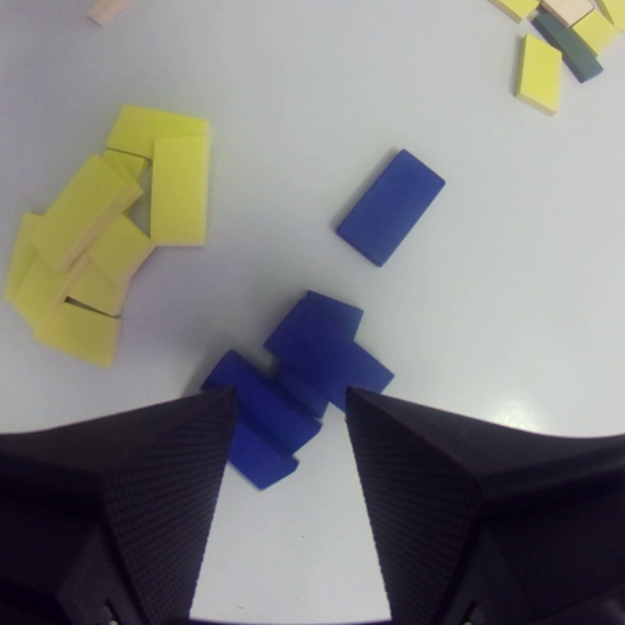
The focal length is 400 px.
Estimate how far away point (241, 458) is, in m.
0.138
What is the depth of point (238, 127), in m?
0.149
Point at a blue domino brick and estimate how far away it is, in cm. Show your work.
Position in the image: (383, 218)
Edges: (368, 189), (413, 225)
Size in the image = √((413 - 368)² + (225 - 189)²) = 58 px
Physical size ≈ 2.1 cm
Distance = focal length × physical size / size in the image = 400 × 2.1 / 58 = 14.5 cm
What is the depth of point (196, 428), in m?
0.099
